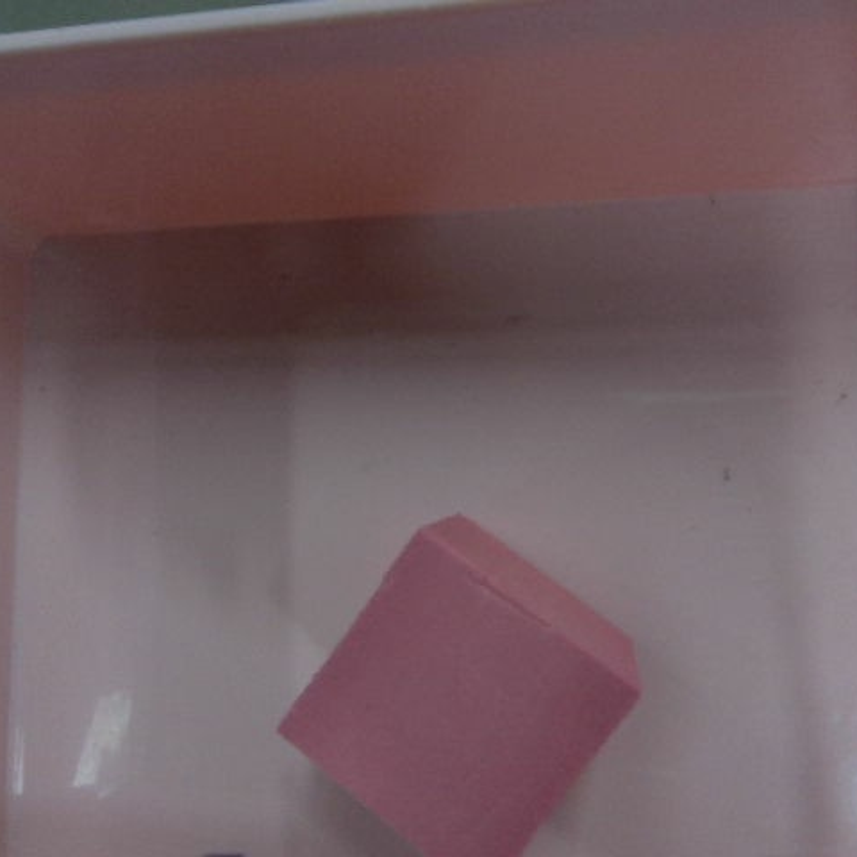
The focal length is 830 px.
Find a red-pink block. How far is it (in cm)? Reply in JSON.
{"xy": [477, 686], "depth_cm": 19.1}
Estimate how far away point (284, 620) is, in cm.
26.6
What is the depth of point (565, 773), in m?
0.186
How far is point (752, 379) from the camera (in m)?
0.244
